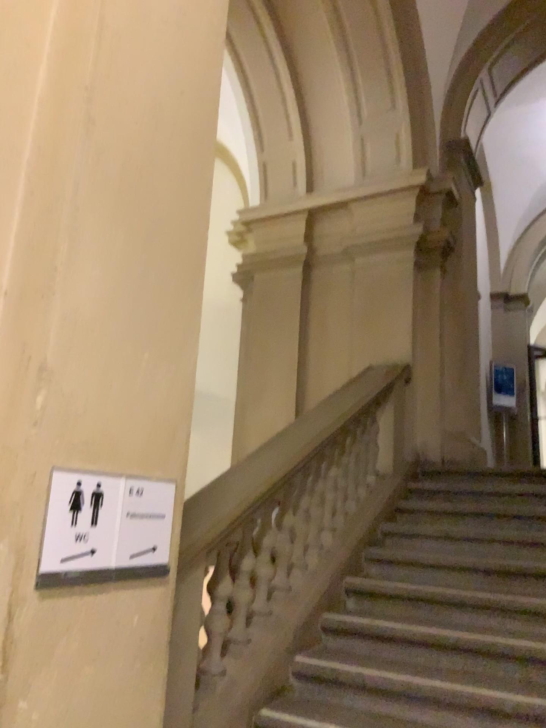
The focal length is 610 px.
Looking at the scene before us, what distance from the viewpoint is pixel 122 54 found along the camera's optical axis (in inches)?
61.7

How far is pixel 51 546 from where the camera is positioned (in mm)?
1262

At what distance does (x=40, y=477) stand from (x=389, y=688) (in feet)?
6.84

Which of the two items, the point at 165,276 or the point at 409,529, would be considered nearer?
the point at 165,276

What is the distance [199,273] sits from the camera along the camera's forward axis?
1.80 metres

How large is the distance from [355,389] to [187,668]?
8.20 ft

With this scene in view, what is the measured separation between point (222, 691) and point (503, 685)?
1180mm

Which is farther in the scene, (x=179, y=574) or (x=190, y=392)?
(x=179, y=574)

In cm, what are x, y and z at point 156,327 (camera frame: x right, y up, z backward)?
(-31, 9, -162)

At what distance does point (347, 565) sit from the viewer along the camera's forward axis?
354cm

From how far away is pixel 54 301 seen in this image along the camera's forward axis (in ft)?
4.37

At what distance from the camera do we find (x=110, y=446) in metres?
1.44

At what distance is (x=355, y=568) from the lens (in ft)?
11.7

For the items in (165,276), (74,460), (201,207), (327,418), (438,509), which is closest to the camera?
(74,460)

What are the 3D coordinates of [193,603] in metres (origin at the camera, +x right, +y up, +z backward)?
(-0.31, -0.91, -2.31)

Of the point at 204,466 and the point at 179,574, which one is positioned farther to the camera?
the point at 204,466

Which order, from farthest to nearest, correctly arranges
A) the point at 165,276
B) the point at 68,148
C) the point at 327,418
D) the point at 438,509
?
the point at 438,509, the point at 327,418, the point at 165,276, the point at 68,148

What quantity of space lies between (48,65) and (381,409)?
363 centimetres

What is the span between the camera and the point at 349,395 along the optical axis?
4.19 metres

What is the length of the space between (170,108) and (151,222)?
374mm

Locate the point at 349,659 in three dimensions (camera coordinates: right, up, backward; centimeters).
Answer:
(36, -140, -287)

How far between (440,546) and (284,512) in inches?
42.0

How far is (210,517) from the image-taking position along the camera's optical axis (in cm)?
255
